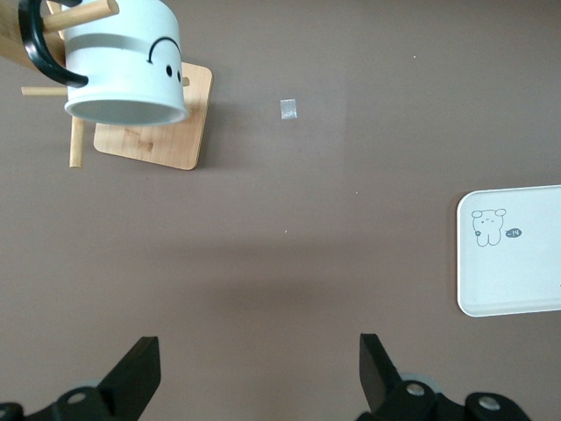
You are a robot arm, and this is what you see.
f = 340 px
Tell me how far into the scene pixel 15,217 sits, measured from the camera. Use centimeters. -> The distance from the camera to pixel 15,217 is 54.7 cm.
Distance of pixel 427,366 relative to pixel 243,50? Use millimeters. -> The distance of pixel 243,50 from pixel 427,366 is about 621 mm.
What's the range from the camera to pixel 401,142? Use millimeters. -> The estimated depth of pixel 401,142 from the camera is 553 mm.
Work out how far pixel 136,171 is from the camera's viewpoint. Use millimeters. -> In camera coordinates, pixel 136,171 has a depth of 545 mm.
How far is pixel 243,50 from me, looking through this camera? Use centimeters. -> The estimated depth of pixel 243,50 from the camera is 52.8 cm.
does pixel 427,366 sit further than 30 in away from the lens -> No.
